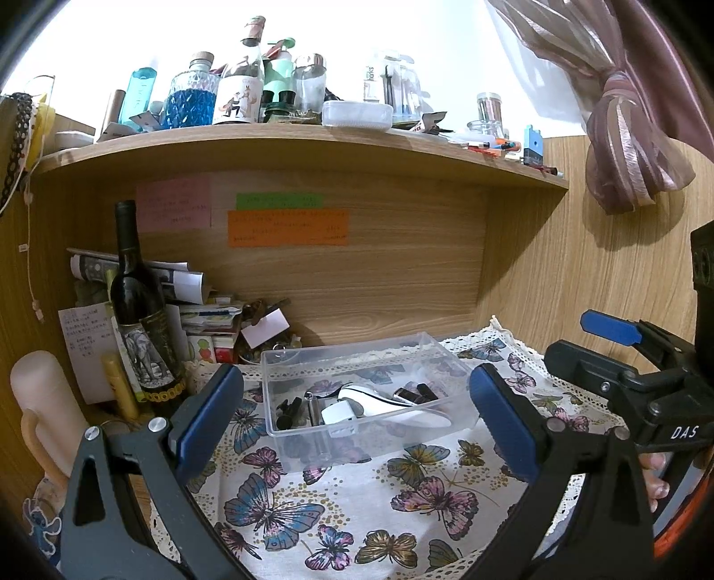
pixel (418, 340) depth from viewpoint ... 436 millimeters
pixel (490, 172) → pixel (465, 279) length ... 303 millimeters
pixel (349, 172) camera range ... 446 millimeters
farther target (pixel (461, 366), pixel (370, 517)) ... pixel (461, 366)
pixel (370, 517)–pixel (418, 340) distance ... 290 millimeters
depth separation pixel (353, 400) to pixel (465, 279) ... 264 millimeters
